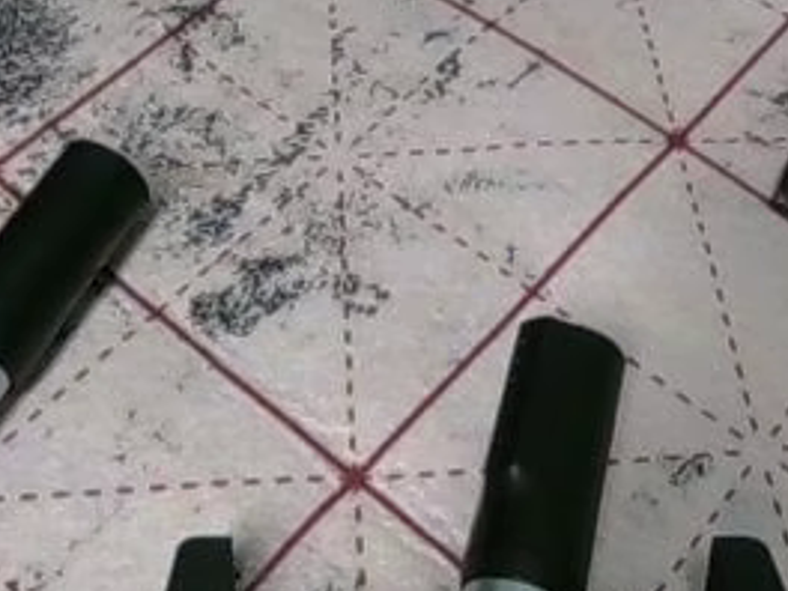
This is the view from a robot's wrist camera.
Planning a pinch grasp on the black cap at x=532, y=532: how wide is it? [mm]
18 millimetres
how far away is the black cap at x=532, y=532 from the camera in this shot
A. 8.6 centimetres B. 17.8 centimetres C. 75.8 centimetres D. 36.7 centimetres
B.
